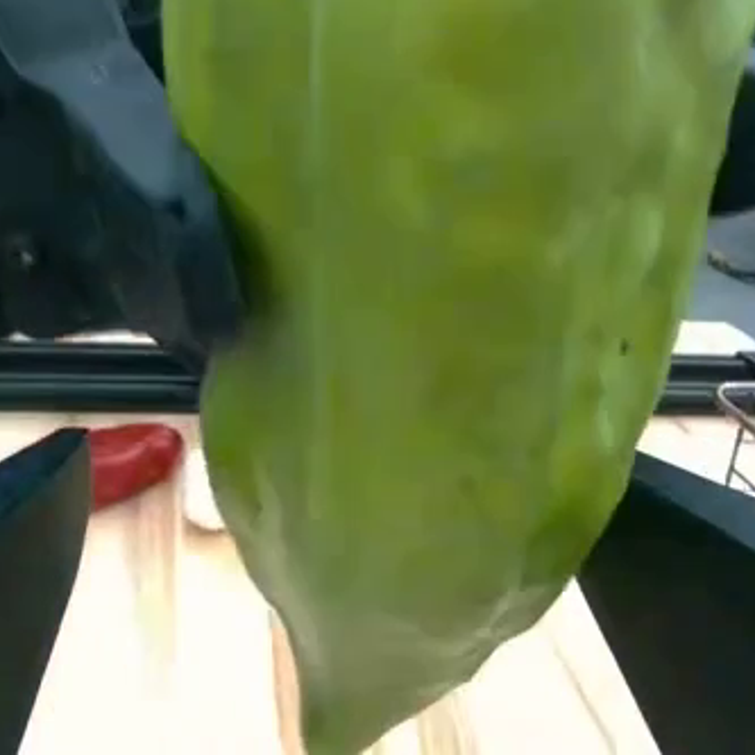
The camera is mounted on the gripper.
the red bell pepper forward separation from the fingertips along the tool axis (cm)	30.0
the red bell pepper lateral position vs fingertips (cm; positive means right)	-9.0
